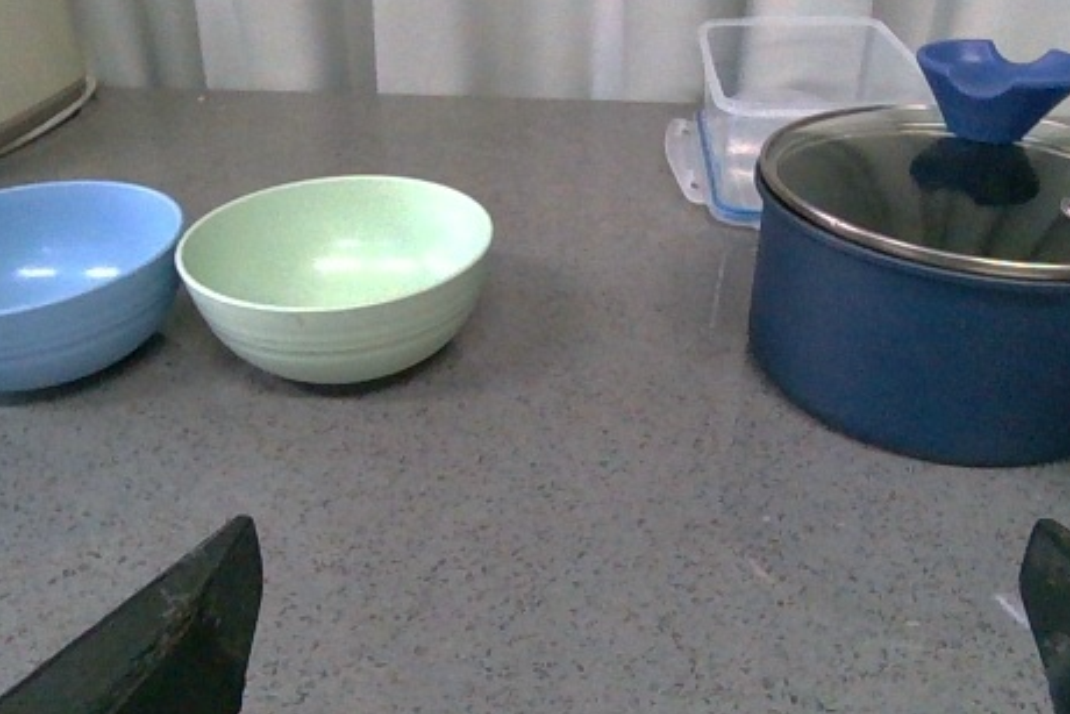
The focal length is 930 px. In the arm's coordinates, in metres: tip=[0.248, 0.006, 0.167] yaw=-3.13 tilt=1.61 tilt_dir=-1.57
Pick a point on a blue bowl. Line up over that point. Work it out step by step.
Blue bowl: pixel (10, 280)
Where the gripper would land: below the image
Gap right in the image: about -0.267 m
Gap up in the image: about 0.322 m
Image right, in the arm's axes = (cos(yaw), sin(yaw)) = (cos(-3.13), sin(-3.13)) = (-1.000, -0.012)
Image up, in the arm's axes = (-sin(yaw), cos(yaw)) = (0.012, -1.000)
Move = gap right * image right + gap up * image up = -0.267 * (-1.000, -0.012) + 0.322 * (0.012, -1.000) = (0.271, -0.319) m
Target = tip + move = (0.248, 0.006) + (0.271, -0.319) = (0.519, -0.313) m
Length of the move = sqrt(0.271^2 + (-0.319)^2) = 0.419 m
Lined up before the move (within 0.02 m)? 0.419 >= 0.02, so no
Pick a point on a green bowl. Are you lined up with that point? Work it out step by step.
Green bowl: pixel (336, 275)
Where the gripper would land: below the image
Gap right in the image: about -0.116 m
Gap up in the image: about 0.339 m
Image right, in the arm's axes = (cos(yaw), sin(yaw)) = (cos(-3.13), sin(-3.13)) = (-1.000, -0.012)
Image up, in the arm's axes = (-sin(yaw), cos(yaw)) = (0.012, -1.000)
Move = gap right * image right + gap up * image up = -0.116 * (-1.000, -0.012) + 0.339 * (0.012, -1.000) = (0.120, -0.338) m
Target = tip + move = (0.248, 0.006) + (0.120, -0.338) = (0.368, -0.332) m
Length of the move = sqrt(0.120^2 + (-0.338)^2) = 0.359 m
Lined up (within 0.02 m)? 0.359 >= 0.02, so no
